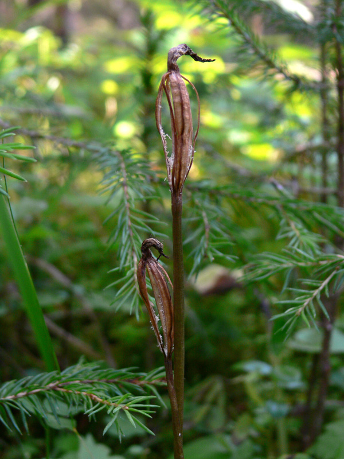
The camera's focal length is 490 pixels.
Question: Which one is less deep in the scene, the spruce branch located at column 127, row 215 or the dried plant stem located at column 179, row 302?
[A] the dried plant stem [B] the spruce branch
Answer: A

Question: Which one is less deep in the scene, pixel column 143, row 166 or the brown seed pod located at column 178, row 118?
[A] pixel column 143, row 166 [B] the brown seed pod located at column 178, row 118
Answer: B

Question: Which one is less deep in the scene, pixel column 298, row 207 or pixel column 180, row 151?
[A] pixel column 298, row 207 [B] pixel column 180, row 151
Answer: B

